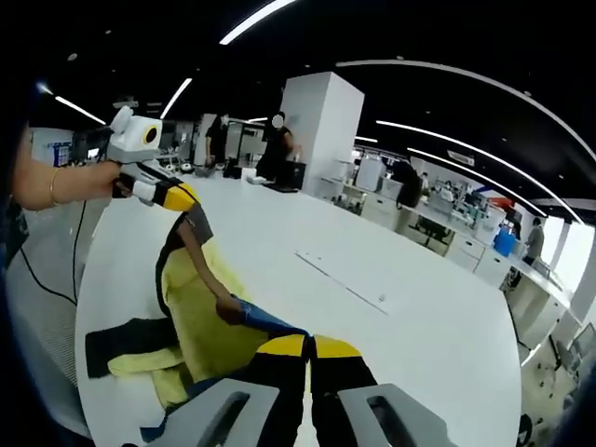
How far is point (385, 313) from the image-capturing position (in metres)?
0.38

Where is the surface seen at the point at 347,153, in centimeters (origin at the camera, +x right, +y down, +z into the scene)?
(72.0, -153.5, 309.1)

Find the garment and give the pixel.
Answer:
(199, 321)

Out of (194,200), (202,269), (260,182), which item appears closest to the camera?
(202,269)

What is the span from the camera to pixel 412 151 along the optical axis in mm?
5106

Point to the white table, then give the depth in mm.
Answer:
(420, 317), 382 mm

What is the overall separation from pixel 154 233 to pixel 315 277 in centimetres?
49.4

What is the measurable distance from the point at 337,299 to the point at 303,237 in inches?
11.60

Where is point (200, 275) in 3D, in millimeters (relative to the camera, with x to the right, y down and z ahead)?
(-108, 34, 179)

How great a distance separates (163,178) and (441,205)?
367.7 centimetres

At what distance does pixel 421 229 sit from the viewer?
2831 mm

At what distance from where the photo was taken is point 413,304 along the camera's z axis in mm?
422

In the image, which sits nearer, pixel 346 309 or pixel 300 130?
pixel 346 309

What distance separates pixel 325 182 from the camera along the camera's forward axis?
9.761ft

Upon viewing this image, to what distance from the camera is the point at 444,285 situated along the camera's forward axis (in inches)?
21.19

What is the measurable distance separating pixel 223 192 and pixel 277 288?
0.81 metres

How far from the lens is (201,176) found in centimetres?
130.8

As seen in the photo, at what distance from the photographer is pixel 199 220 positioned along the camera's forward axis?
214 millimetres

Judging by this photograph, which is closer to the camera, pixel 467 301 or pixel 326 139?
pixel 467 301
